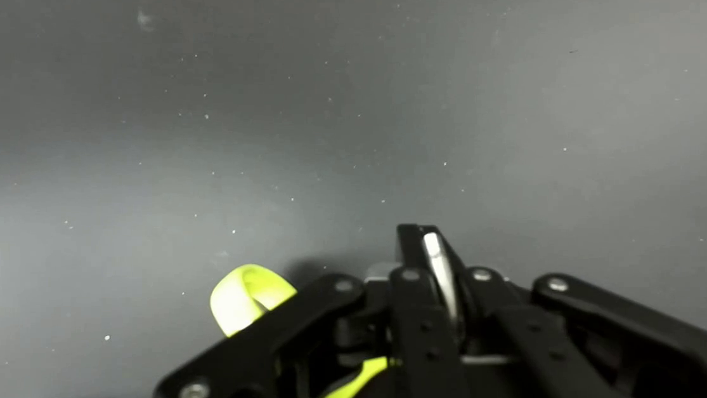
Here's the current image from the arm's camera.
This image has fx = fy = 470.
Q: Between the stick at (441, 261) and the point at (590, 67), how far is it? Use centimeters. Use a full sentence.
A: The Euclidean distance from the point at (590, 67) to the stick at (441, 261) measures 17.6 cm.
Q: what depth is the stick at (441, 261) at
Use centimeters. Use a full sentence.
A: The estimated depth of the stick at (441, 261) from the camera is 14.3 cm.
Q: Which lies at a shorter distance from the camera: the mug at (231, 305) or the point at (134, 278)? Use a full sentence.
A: Comparing the mug at (231, 305) with the point at (134, 278), the nearer to the camera is the mug at (231, 305).
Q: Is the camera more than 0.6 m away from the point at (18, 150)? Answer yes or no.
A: no
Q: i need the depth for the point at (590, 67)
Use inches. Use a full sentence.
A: Relative to the camera, the point at (590, 67) sits at a depth of 10.1 in.
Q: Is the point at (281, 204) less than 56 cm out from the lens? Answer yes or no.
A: yes
